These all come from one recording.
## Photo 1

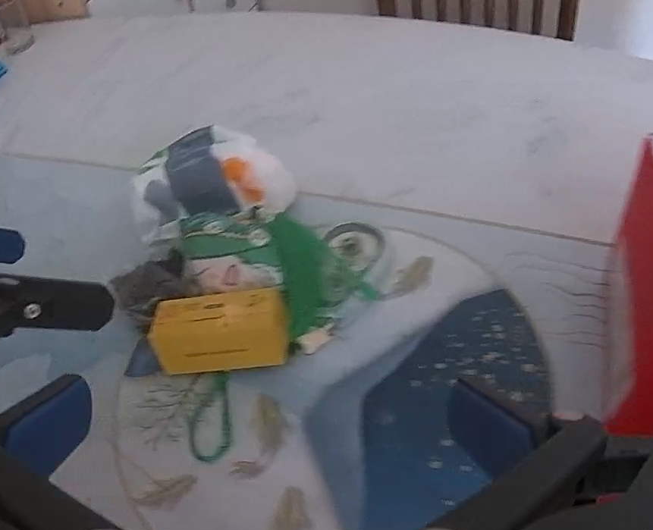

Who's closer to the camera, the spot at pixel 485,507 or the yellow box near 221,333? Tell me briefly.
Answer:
The spot at pixel 485,507.
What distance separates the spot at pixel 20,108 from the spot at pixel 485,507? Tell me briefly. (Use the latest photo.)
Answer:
Around 68.0 centimeters, point to point.
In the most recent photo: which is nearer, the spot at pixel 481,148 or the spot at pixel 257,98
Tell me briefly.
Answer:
The spot at pixel 481,148 is closer to the camera.
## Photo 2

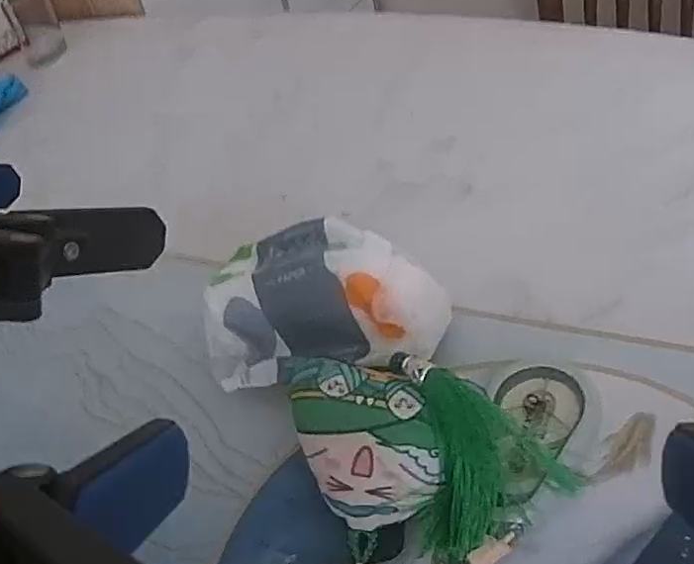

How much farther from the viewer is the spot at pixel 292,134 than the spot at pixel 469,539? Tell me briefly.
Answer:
Close to 25.2 centimeters.
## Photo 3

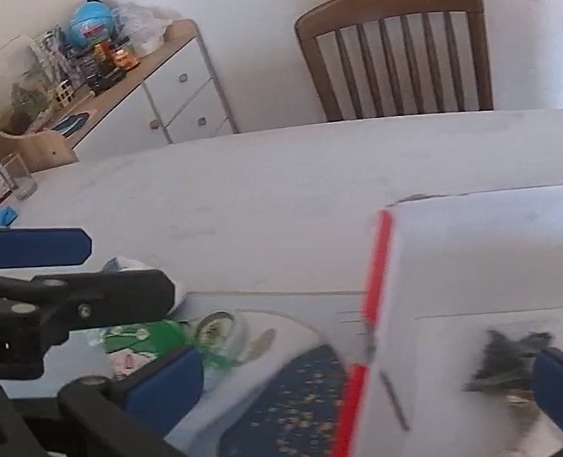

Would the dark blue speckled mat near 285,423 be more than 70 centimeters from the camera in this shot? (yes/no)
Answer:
No
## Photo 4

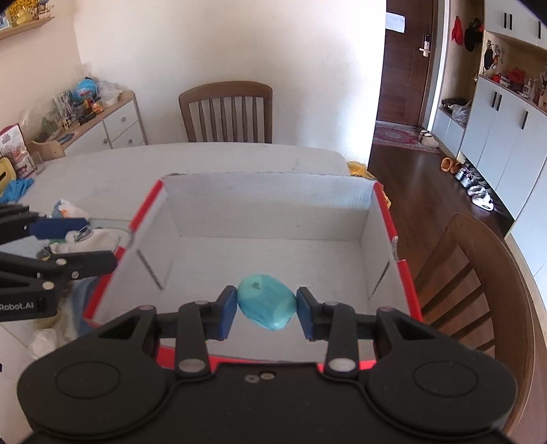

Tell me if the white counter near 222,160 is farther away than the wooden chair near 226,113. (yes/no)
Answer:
No
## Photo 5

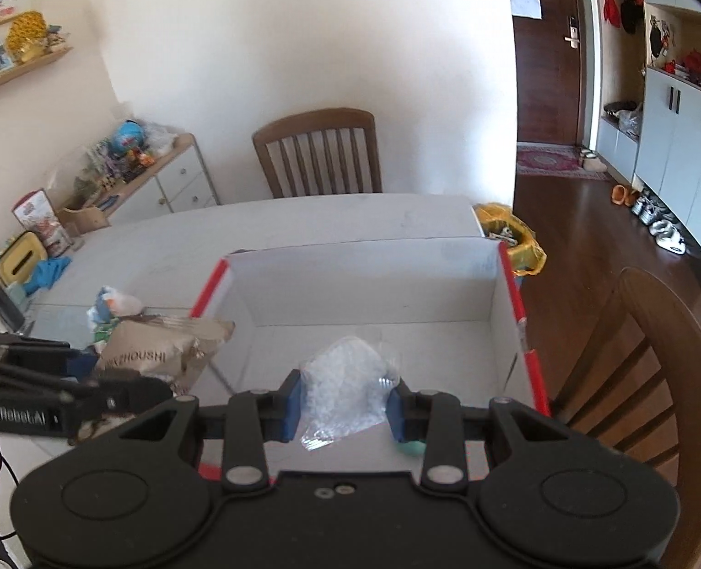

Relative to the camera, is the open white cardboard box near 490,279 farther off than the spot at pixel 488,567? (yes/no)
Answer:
Yes
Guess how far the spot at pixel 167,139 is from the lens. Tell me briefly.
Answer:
Roughly 120.1 centimeters from the viewpoint.
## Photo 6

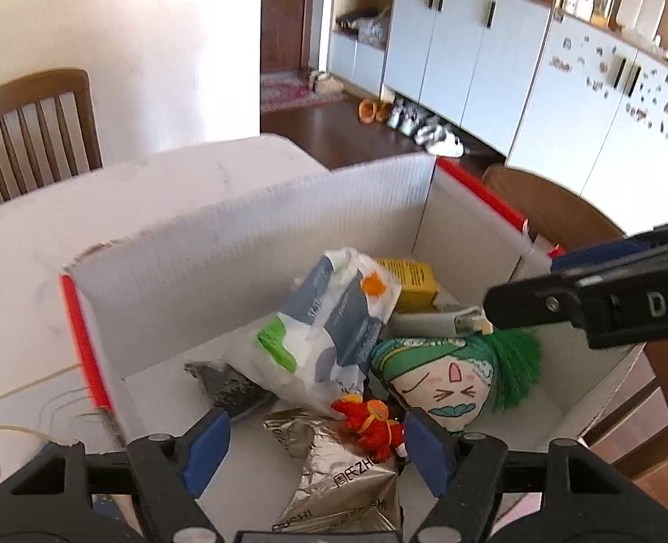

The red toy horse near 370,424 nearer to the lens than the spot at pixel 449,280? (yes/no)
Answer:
Yes
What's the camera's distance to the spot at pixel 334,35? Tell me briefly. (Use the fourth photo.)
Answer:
It's roughly 86.5 centimeters from the lens.
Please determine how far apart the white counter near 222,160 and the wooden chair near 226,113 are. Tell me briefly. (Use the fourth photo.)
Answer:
Around 75.8 centimeters.
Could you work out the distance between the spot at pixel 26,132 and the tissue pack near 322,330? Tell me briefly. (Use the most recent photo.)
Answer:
Estimated: 108.6 centimeters.
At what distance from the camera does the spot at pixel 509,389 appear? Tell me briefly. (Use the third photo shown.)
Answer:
Its depth is about 29.0 centimeters.
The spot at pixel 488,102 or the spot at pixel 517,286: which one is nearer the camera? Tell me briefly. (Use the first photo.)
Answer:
The spot at pixel 517,286, I think.
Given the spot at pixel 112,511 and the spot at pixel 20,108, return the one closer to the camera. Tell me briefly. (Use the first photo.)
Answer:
The spot at pixel 112,511 is the nearer one.
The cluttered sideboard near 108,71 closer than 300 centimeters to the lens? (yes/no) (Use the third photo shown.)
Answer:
Yes
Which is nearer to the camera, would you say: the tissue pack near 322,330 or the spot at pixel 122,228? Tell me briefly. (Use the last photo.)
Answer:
The tissue pack near 322,330 is nearer.
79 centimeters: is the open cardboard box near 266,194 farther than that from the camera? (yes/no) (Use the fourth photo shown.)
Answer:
No
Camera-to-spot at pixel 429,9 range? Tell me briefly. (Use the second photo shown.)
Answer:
That's 132.5 centimeters.
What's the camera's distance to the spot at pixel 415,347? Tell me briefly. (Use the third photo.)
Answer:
I'd estimate 35.1 centimeters.
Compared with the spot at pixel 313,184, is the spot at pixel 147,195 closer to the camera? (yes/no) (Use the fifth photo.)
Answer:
Yes
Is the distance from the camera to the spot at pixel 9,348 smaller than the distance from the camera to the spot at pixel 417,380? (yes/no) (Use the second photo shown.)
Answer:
No
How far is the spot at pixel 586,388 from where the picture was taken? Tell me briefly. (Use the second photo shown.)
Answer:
About 31.7 centimeters.
